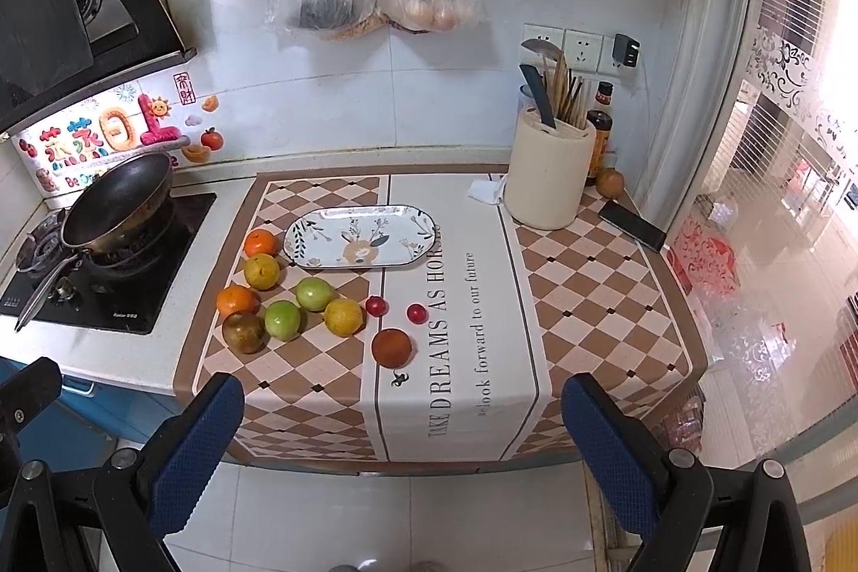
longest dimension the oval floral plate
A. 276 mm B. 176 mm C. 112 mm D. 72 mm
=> A
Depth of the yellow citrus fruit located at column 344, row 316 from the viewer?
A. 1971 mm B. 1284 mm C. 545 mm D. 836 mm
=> C
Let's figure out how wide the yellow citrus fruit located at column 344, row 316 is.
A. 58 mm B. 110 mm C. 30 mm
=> A
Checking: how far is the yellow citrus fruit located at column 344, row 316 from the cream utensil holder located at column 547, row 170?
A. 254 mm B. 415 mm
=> B
